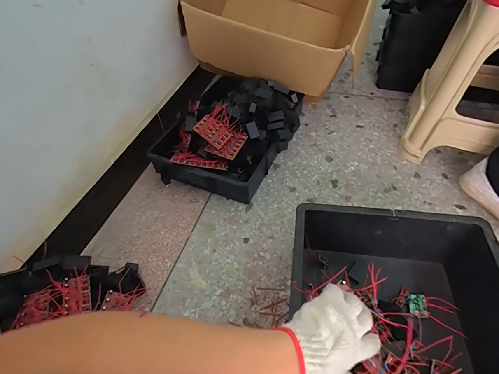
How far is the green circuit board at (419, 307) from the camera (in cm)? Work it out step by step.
Edge pixels: (417, 294), (418, 318)
Physical size ≈ 5.0 cm
Apparent size = √((418 − 417)² + (318 − 294)²) = 24 px
Focal length ≈ 280 px
Distance from the camera = focal length × physical size ÷ apparent size = 280 × 5.0 ÷ 24 = 58.3 cm
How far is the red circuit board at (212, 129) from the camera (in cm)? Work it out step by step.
Edge pixels: (203, 117), (229, 138)
Physical size ≈ 9.5 cm
Apparent size = √((229 − 203)² + (138 − 117)²) = 33 px
Distance from the camera = focal length × physical size ÷ apparent size = 280 × 9.5 ÷ 33 = 80.6 cm
